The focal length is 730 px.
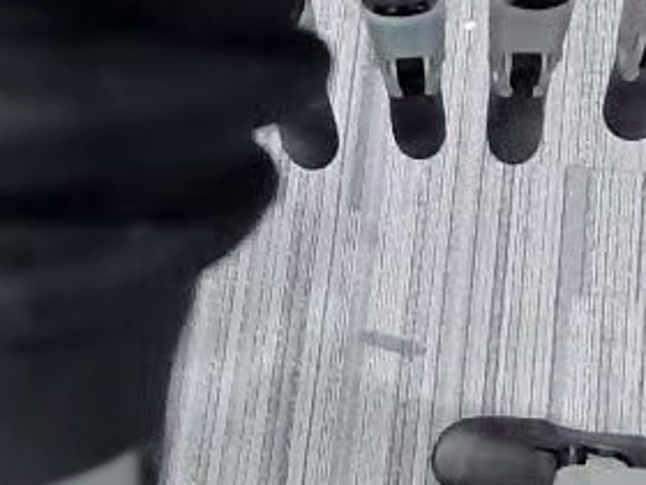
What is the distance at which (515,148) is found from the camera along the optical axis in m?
0.185

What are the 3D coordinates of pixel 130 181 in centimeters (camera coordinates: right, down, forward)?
(-1.6, -0.5, 6.4)

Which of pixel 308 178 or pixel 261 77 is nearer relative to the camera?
pixel 261 77

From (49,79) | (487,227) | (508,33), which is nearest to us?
(49,79)

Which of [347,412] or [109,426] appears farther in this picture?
[347,412]

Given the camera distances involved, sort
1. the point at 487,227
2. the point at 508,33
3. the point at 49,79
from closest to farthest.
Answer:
the point at 49,79, the point at 508,33, the point at 487,227

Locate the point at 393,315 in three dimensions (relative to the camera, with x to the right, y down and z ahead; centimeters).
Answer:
(5.9, 6.1, 61.1)

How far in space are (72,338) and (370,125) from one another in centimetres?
57.6

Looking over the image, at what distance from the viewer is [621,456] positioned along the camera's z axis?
54.4cm

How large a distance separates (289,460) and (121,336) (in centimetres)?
57.9

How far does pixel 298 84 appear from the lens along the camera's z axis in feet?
0.257

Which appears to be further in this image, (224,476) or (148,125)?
(224,476)

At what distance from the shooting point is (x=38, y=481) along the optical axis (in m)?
0.076

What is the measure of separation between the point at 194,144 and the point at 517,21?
90mm

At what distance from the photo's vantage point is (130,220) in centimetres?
6.5

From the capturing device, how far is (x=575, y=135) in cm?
59.9

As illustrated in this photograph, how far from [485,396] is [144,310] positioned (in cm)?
55.5

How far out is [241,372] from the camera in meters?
0.632

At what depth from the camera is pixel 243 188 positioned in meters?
0.076

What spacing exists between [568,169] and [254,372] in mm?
317

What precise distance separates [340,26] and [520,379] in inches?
13.43

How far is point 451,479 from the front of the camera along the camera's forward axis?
0.566m

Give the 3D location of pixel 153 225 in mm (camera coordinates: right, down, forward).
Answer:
(-15, -2, 68)
